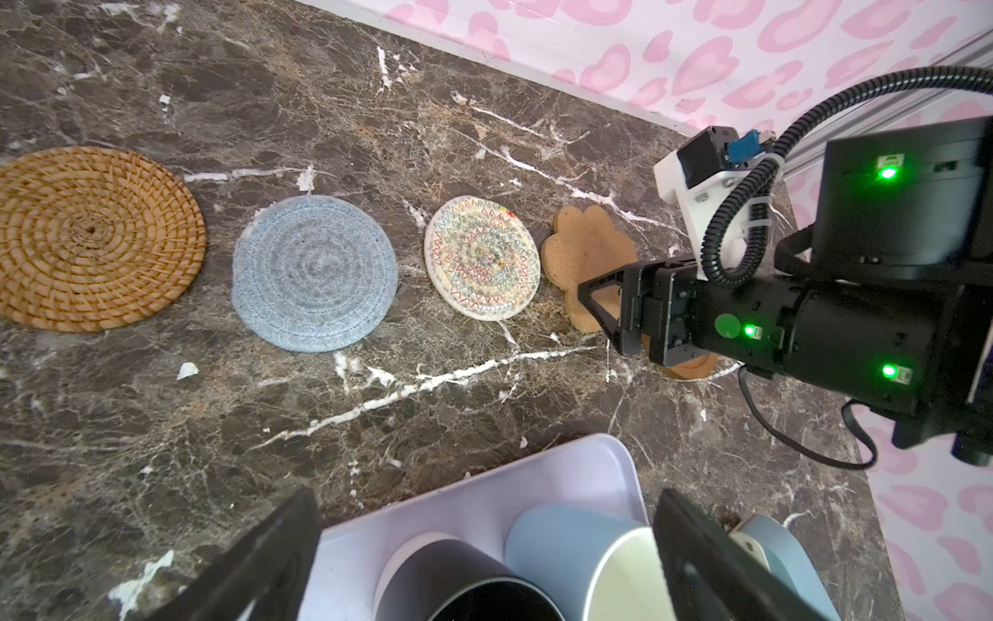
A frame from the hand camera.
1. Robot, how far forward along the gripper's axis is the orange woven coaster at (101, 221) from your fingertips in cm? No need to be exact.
14cm.
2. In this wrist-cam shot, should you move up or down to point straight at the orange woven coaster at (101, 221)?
Up.
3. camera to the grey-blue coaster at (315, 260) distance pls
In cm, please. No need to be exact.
24cm.
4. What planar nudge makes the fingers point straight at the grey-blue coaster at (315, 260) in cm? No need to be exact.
Left: 11cm, up: 1cm.
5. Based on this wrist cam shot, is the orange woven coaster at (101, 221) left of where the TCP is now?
Yes.
